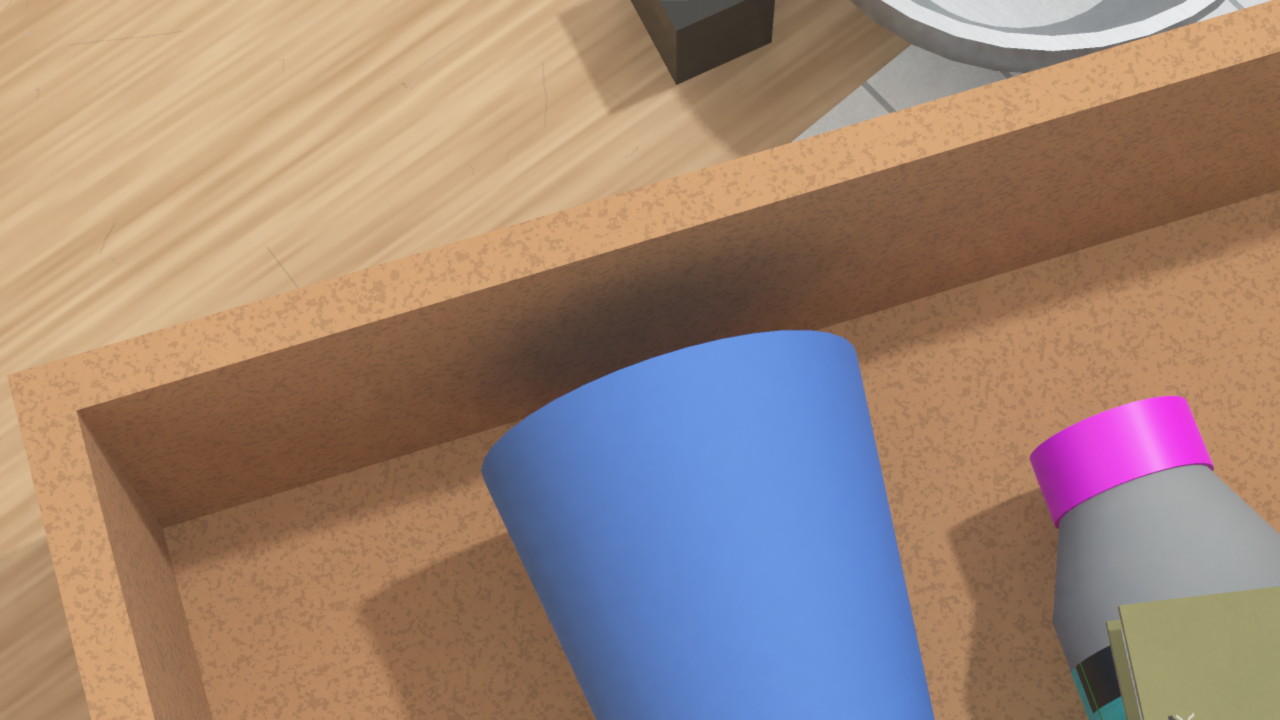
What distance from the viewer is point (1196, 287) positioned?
483 millimetres

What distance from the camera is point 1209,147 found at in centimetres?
45.4

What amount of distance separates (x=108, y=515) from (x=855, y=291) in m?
0.147

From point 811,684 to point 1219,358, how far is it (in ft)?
0.419

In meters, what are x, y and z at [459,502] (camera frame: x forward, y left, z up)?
(0.471, 0.034, -0.027)

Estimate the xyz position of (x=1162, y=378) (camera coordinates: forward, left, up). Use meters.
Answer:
(0.477, -0.100, -0.004)

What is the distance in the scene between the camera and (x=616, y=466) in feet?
1.331

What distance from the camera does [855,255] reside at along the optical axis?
0.448 m

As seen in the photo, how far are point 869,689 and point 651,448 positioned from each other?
0.052 metres

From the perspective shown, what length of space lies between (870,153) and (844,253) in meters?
0.035

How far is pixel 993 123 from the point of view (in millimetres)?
416

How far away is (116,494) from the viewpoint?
0.419m

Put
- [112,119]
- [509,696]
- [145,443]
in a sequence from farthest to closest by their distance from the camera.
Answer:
[112,119] → [509,696] → [145,443]

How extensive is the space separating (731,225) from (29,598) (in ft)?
0.514

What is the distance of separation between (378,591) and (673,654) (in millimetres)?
85

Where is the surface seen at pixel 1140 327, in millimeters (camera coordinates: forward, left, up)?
(480, -96, 6)

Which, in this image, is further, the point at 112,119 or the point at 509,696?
the point at 112,119

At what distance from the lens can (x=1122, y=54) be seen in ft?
1.378

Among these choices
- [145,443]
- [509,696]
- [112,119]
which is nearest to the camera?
[145,443]

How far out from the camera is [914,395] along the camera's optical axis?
47.6 cm

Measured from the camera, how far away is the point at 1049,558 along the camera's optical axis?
46.6cm

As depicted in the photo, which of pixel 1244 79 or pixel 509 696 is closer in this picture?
pixel 1244 79

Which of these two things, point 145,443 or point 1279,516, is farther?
point 1279,516
